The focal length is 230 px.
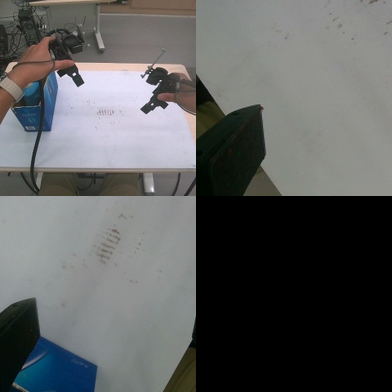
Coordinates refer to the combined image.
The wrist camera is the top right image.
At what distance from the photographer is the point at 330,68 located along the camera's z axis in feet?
0.934

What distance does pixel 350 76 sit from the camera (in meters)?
0.279

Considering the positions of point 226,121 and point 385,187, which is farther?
point 385,187

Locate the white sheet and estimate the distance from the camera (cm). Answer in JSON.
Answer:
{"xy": [367, 70], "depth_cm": 27.4}

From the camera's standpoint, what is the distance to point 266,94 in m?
0.304

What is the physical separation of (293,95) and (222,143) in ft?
0.735

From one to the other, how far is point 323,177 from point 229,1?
251 millimetres

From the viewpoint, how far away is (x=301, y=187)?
292 mm

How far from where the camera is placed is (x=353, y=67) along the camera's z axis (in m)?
0.278

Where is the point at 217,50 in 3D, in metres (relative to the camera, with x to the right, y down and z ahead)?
(-0.093, -0.060, 0.319)

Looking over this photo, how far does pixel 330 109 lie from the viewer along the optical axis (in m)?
0.284

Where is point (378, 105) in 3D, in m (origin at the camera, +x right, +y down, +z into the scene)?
(0.104, 0.010, 0.270)

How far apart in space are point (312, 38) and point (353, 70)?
2.53 inches

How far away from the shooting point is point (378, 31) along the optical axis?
271 mm

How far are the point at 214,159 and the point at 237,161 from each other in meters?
0.013

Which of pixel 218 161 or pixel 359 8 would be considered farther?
pixel 359 8

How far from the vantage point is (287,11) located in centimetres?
29.8

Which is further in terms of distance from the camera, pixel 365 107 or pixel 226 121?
pixel 365 107
